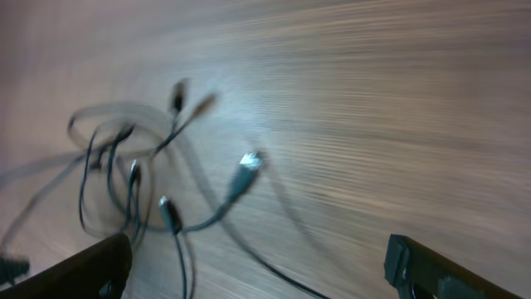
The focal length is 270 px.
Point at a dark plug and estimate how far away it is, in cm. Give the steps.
Location: (168, 210)
Opposite edges: (163, 196), (177, 233)
Span in the image = √((177 − 163)² + (233 − 196)²) = 40 px
Physical span ≈ 4.2 cm
Depth = focal length × physical span / span in the image = 270 × 4.2 / 40 = 28.4 cm
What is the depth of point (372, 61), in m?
0.19
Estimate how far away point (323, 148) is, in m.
0.20
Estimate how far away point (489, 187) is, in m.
0.15
